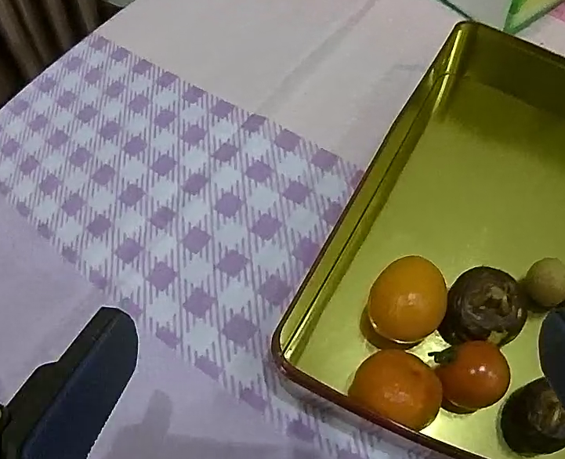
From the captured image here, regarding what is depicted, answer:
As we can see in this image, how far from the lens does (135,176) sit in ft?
0.907

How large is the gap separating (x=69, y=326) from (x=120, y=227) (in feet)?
0.204

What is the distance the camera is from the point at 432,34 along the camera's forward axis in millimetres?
329

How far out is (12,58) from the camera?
95.5 cm

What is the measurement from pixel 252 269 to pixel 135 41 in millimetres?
209

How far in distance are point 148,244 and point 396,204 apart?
0.446 feet

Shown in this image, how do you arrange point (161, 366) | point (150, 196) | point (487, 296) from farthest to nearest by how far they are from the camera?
point (150, 196), point (161, 366), point (487, 296)

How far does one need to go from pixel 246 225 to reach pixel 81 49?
0.208 metres

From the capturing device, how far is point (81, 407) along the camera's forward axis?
0.282 feet

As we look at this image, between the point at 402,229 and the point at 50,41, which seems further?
the point at 50,41

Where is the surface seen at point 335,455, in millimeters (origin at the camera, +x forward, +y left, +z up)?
(200, -21, -102)

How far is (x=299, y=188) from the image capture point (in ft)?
0.872

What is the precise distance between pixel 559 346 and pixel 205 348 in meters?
0.168

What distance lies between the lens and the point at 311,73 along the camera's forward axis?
310 mm

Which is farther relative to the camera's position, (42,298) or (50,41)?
(50,41)

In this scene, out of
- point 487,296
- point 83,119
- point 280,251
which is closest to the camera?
point 487,296

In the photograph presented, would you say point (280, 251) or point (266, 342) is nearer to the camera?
point (266, 342)

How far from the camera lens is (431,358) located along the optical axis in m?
0.216

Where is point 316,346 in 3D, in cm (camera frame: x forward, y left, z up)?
(22.4, -1.5, -5.5)

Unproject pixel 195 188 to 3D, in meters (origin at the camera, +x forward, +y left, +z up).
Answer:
(0.269, 0.049, 0.022)

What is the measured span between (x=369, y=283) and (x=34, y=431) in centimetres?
18.9

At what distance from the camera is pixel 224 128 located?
0.290 meters

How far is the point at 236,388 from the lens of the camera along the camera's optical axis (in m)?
0.216
